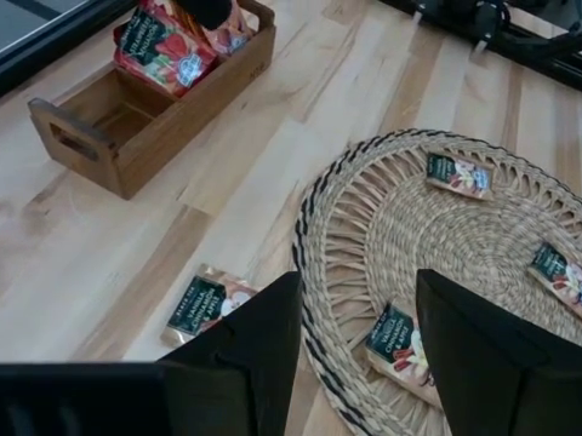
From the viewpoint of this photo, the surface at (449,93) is 485 mm away.
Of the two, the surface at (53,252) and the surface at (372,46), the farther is the surface at (372,46).
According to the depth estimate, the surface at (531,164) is 440 mm from the camera.
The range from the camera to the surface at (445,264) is 341 mm.
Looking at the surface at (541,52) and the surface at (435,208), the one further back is the surface at (541,52).
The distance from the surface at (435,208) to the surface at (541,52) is 371 mm.
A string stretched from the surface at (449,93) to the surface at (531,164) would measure 134 mm.
